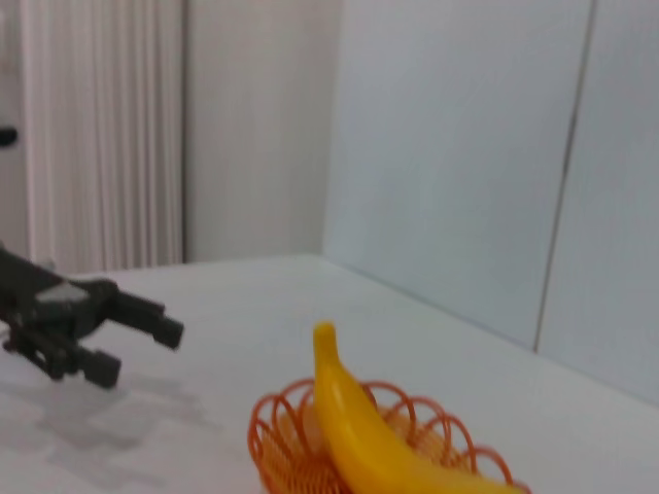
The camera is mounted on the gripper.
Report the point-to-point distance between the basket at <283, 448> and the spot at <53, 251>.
Between the basket at <283, 448> and the spot at <53, 251>, the distance is 1.40m.
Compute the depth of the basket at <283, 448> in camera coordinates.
From where the picture was taken, the basket at <283, 448> is about 0.43m away.
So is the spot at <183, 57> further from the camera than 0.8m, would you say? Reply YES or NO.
YES
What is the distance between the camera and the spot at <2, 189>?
Seen from the camera, the spot at <2, 189> lies at a depth of 1.75m.
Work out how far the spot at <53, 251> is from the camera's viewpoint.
The depth of the spot at <53, 251> is 1.63m.
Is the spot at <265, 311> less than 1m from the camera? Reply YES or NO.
YES
